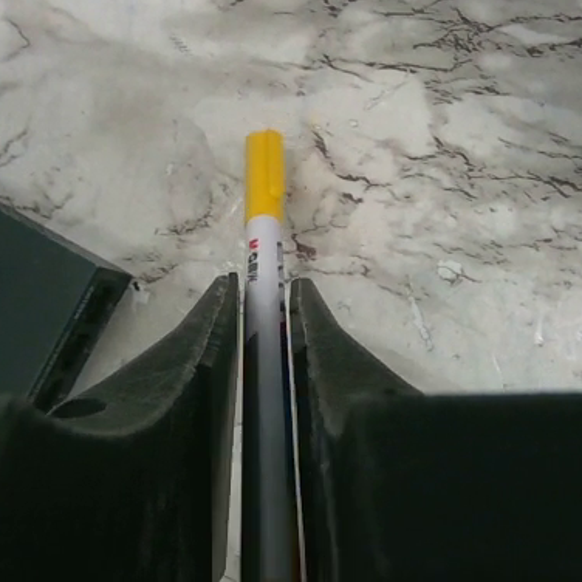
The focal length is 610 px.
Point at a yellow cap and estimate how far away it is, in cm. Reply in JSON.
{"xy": [263, 147], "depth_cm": 17.8}
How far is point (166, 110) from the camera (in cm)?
21.5
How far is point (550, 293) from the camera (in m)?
0.182
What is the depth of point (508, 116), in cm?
19.5
